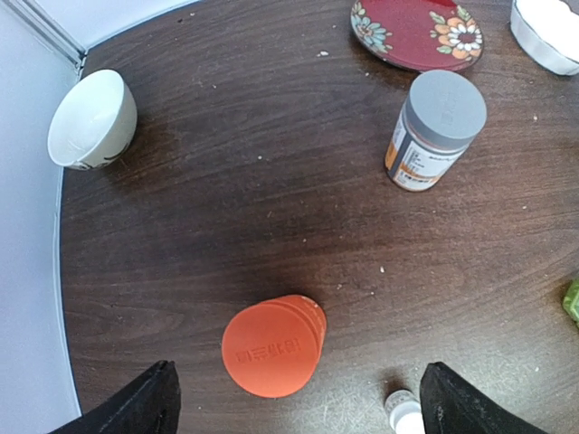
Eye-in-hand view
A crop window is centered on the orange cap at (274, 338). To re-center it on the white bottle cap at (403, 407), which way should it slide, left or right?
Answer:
Right
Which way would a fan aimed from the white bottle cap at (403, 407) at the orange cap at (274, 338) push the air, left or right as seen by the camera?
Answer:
Left
